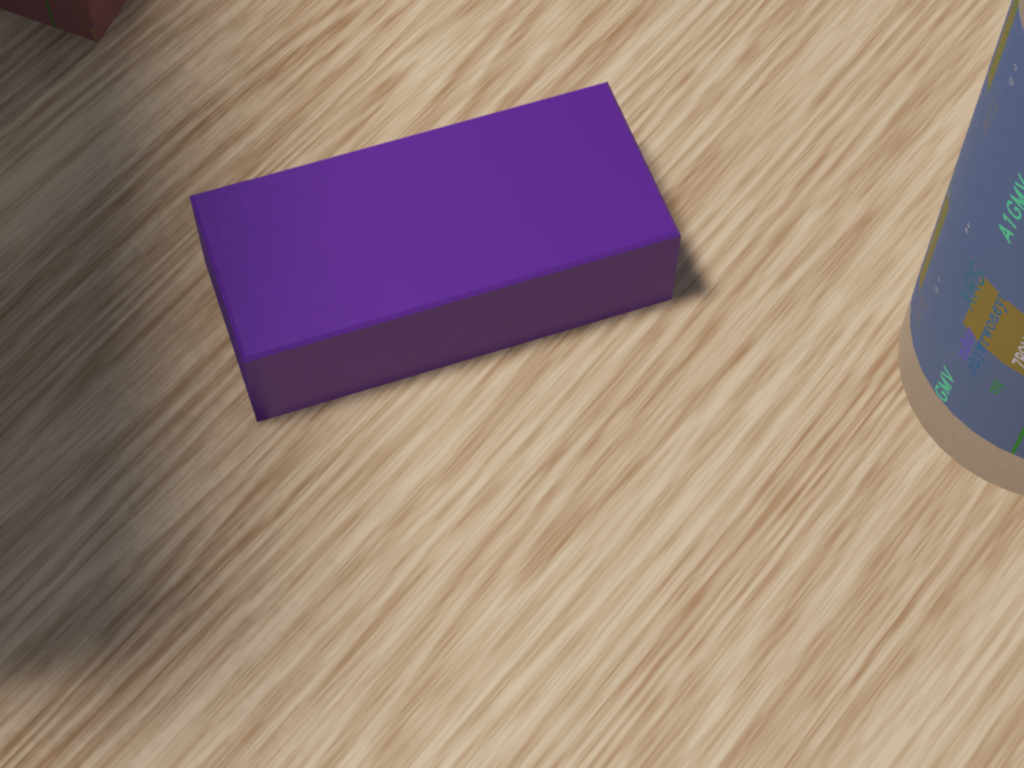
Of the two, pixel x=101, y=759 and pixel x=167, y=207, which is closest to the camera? Pixel x=101, y=759.
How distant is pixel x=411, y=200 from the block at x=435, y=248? Approx. 1.4 cm.
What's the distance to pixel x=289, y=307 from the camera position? Approx. 41.3 cm.
